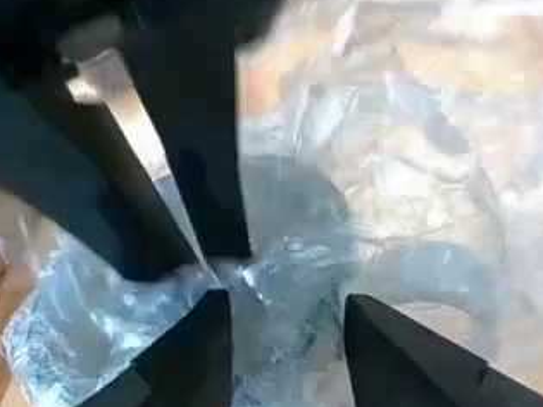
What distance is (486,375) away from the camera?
7.3 centimetres

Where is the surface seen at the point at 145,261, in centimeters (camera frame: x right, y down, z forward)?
(-2.7, 1.2, 11.9)

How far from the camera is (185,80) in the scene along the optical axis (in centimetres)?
10.6

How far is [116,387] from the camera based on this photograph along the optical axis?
6.6 cm

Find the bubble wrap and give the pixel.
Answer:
(407, 233)

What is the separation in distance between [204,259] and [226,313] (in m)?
0.033

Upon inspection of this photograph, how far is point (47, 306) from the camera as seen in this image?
0.411 ft

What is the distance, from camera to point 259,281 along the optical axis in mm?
124

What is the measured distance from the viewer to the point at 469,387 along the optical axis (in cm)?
6.9

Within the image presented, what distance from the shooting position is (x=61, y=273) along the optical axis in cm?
12.9

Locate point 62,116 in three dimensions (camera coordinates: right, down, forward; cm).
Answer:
(-3.9, -1.6, 10.3)

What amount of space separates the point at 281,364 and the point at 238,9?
0.073 m

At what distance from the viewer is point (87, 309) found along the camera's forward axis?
0.403 ft

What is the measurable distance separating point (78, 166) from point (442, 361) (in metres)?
0.071

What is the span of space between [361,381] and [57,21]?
0.081 m
